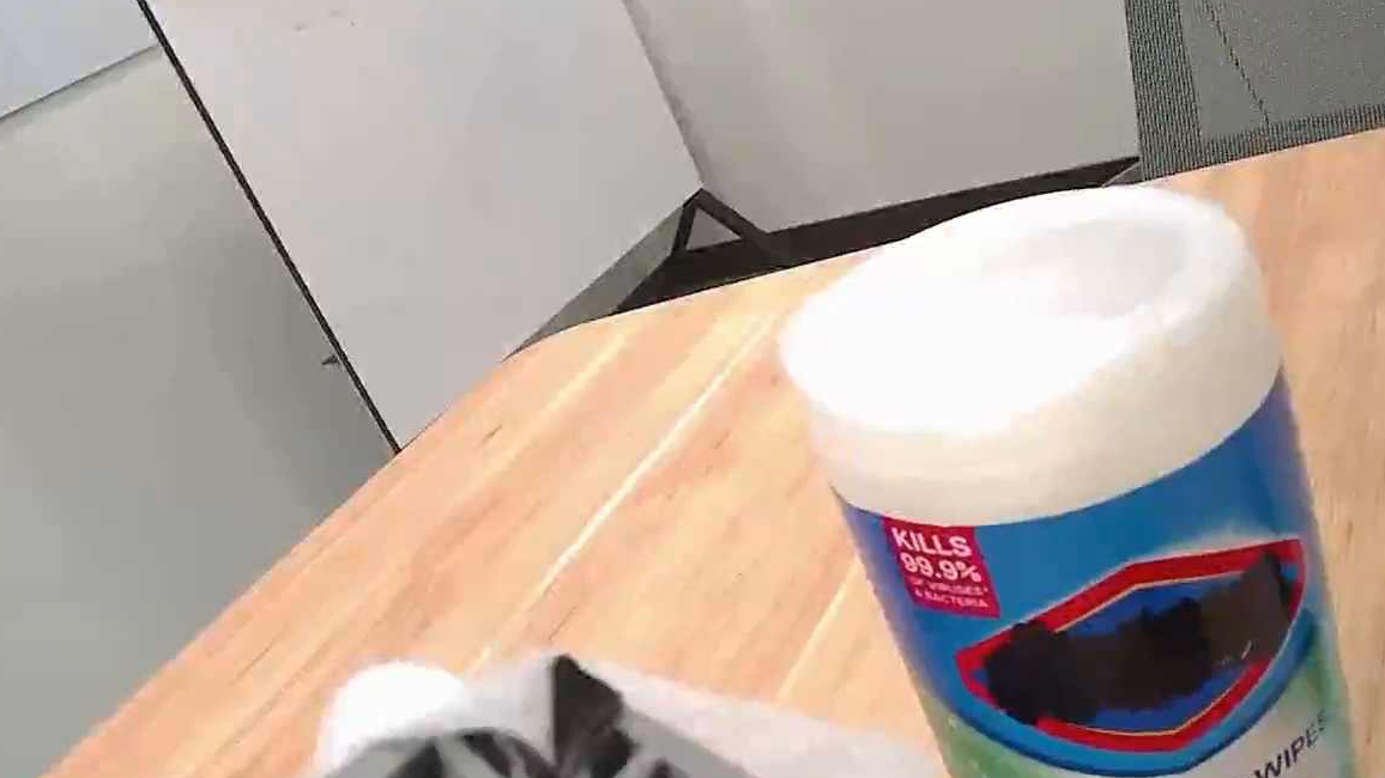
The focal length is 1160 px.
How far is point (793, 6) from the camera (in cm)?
270.5
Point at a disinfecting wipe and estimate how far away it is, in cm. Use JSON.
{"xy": [1044, 389], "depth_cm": 22.0}
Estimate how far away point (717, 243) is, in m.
3.072
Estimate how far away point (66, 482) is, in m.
2.014
